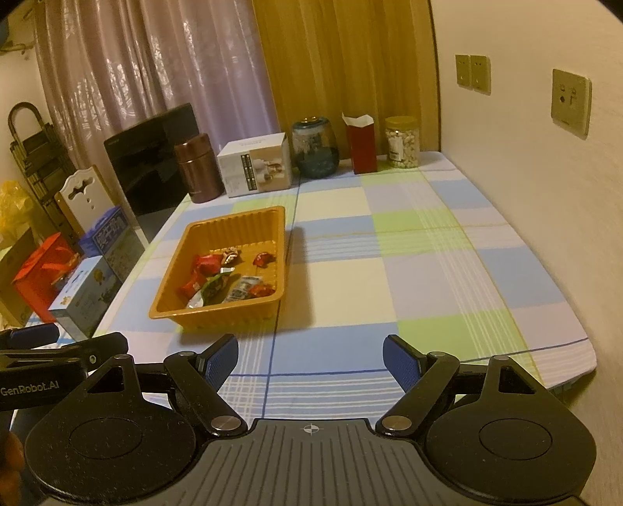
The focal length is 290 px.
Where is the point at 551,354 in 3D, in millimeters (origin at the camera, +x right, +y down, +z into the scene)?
(324, 113, 277)

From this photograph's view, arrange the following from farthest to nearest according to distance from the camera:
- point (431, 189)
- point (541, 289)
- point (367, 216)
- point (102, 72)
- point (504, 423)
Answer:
point (102, 72) > point (431, 189) > point (367, 216) > point (541, 289) > point (504, 423)

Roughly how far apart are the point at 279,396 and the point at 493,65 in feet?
2.313

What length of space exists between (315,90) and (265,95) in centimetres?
86.4

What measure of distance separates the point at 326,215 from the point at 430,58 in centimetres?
59.7

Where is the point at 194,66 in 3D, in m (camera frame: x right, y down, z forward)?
(-0.675, -1.187, 1.303)

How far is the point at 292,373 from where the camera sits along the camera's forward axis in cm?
35.5

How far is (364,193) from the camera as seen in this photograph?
0.687 meters

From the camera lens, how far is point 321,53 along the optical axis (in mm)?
660

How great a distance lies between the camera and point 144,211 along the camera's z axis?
3.566ft

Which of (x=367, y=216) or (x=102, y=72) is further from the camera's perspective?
(x=102, y=72)

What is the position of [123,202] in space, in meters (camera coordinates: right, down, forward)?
(-1.429, -0.512, 1.868)

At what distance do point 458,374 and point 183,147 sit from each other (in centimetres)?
83.9

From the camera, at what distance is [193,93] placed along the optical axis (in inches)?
56.29

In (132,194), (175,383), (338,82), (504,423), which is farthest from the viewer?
(132,194)

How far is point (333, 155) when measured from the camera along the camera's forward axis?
765 millimetres

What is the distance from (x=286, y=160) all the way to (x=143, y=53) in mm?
1433

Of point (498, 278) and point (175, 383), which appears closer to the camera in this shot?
point (175, 383)

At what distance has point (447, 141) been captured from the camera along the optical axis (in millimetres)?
763

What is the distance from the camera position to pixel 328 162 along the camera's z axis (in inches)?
30.17

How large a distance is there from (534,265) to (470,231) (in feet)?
0.483

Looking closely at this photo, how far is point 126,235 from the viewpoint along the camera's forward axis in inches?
39.75

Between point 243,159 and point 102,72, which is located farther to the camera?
point 102,72
